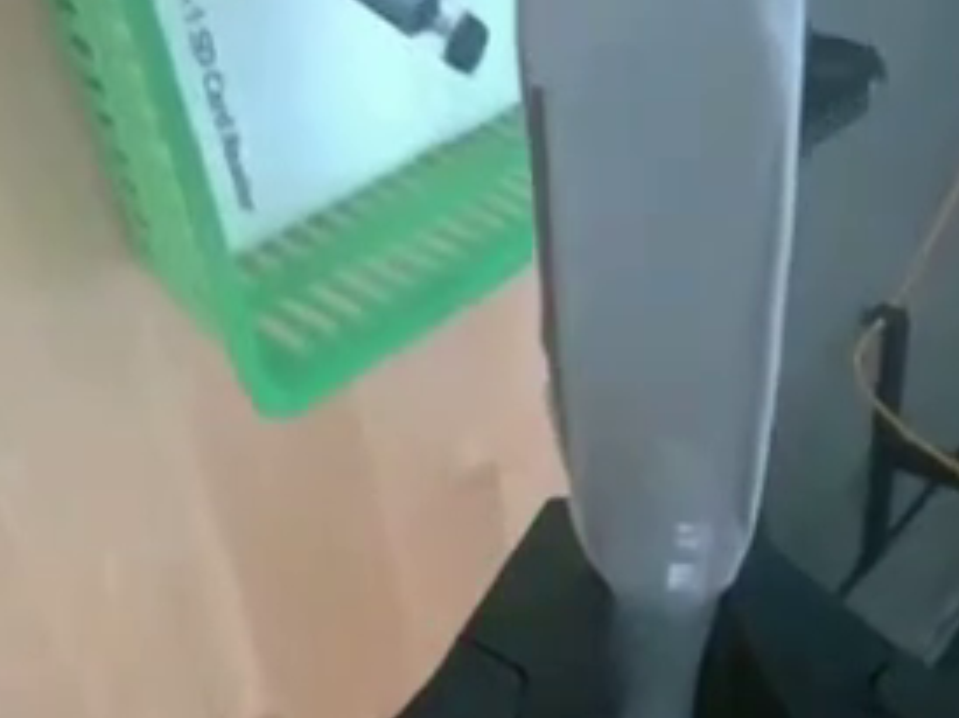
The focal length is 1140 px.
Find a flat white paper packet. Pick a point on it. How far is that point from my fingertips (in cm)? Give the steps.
Where the fingertips would meet: at (643, 584), depth ~ 10.9 cm
Flat white paper packet: at (656, 187), depth ~ 6.7 cm
Ahead = object depth - fingertip depth = 6.7 - 10.9 = -4.2 cm
Right of the fingertips ~ -0.3 cm
Down from the fingertips ~ -3.0 cm
Total distance = sqrt(ahead**2 + right**2 + down**2) = sqrt((-4.2)**2 + (-0.3)**2 + (-3.0)**2) = 5.2 cm
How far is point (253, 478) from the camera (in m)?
0.284
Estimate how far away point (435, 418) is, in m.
0.329
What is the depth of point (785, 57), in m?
0.062
